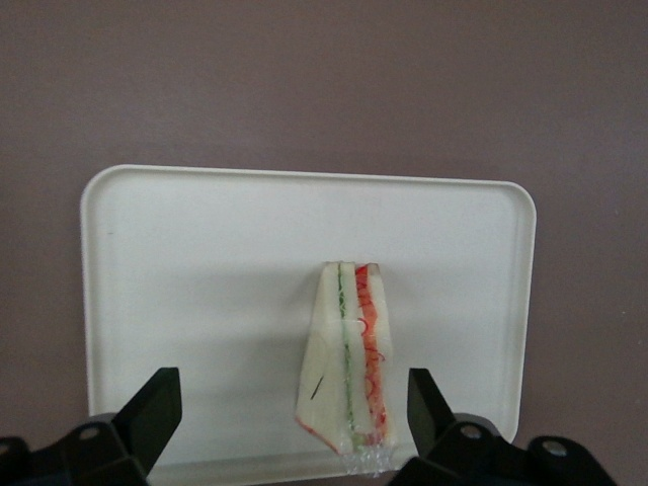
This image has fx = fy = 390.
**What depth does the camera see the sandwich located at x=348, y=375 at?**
28.3 centimetres

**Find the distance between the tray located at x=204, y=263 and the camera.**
30.8 centimetres

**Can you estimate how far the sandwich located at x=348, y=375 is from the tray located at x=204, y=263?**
14.0 centimetres

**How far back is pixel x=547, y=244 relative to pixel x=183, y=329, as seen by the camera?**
5.2 centimetres

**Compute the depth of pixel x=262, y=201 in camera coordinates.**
31.0 centimetres

